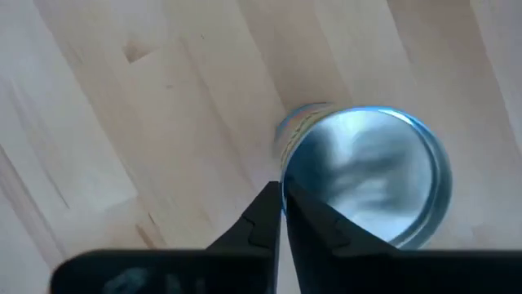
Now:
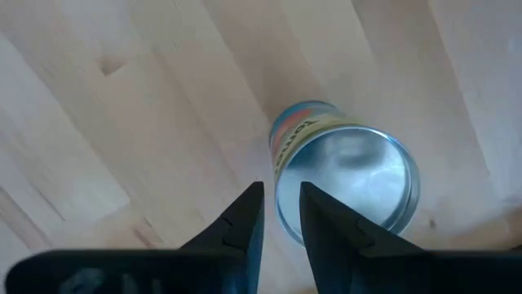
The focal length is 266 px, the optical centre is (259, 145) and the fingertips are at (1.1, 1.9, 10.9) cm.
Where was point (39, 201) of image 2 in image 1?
[48, 186]
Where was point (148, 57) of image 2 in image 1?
[173, 48]
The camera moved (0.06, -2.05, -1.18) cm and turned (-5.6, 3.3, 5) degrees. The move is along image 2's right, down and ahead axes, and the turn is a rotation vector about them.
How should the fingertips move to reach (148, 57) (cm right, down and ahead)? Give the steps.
Match in image 1: (173, 48)
Lens distortion: small
With the camera's turn undone = (173, 48) rotated by (5.6, -3.3, -5) degrees = (142, 24)
Shift in y = 24 - 57 = -33 px
Pixels from centre = 24 - 145 = -121 px
Depth = (focal length * move down - pixels from centre * move ahead) / shift = (266 * (-2.05) - (-121) * (-1.18)) / (-33) = (-545.3 - 142.78) / (-33) = -688.08 / (-33) = 20.9 cm
Right of the camera = (x - centre x) * depth / focal length = (148 - 259) * 20.9 / 266 = -8.7 cm
Down from the camera = (y - centre y) * depth / focal length = (57 - 145) * 20.9 / 266 = -6.9 cm
Offset = (right, down, depth) - fingertips = (-8.7, -6.9, 20.9) - (1.1, 1.9, 10.9) = (-9.8, -8.8, 10.0) cm
Would the fingertips close on that exact spot? no
